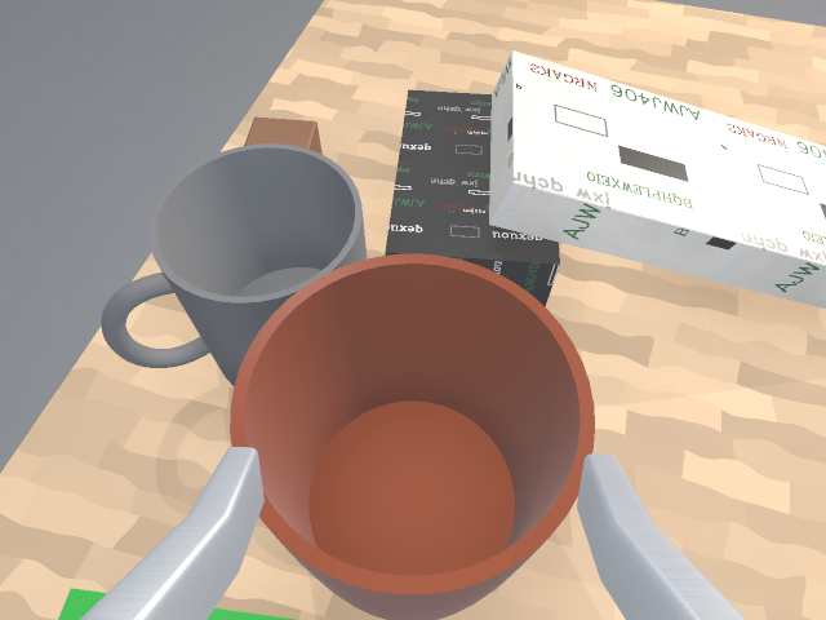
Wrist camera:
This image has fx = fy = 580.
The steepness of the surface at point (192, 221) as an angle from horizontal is 90 degrees.
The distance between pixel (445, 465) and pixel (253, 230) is 16.2 centimetres.
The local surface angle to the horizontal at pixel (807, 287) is 90 degrees.
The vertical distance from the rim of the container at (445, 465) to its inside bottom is 11.6 centimetres.
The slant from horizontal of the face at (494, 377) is 88 degrees.
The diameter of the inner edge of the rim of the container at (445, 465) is 10.6 centimetres.
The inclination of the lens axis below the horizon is 57 degrees.
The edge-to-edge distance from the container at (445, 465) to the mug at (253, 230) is 1.3 centimetres.
